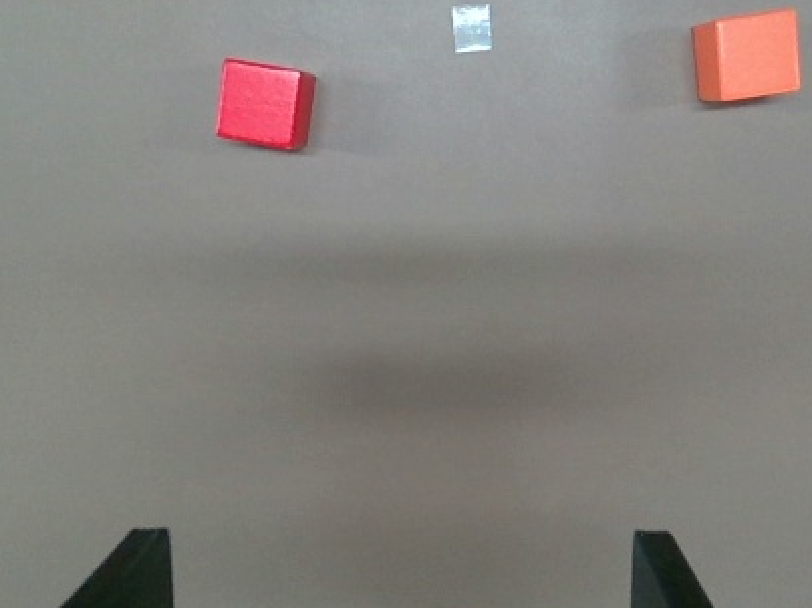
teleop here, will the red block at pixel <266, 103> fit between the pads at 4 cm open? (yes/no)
no
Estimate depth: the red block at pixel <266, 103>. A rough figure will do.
49 cm
